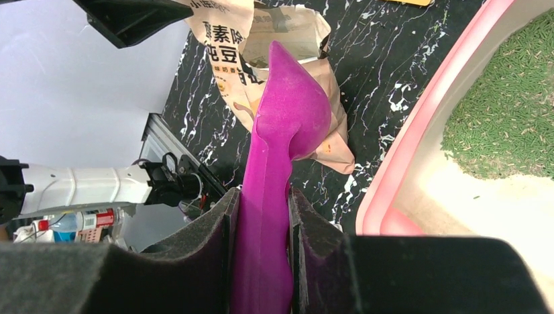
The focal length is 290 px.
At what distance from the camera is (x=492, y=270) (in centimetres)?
3.2

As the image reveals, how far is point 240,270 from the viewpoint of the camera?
106 mm

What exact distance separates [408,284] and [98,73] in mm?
843

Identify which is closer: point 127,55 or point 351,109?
point 351,109

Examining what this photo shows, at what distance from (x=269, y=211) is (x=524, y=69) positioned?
35.5cm

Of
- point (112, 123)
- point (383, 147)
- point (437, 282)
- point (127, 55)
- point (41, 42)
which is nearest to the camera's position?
point (437, 282)

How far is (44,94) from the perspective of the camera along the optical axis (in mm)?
662

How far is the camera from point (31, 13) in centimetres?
57.4

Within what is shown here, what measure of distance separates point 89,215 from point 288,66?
0.995 meters

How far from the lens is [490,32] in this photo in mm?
284

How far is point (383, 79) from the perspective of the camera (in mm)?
426

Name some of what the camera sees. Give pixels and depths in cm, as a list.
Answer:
- scoop (285, 125): 16.2 cm

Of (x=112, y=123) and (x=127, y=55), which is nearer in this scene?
(x=127, y=55)

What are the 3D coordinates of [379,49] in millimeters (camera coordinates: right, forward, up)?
(153, 430, 159)

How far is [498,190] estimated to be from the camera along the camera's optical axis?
0.332 m

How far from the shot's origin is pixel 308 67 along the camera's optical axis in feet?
1.017

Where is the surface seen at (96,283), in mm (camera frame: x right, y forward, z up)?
(-21, 33, -15)

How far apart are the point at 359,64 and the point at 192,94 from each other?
44.5cm
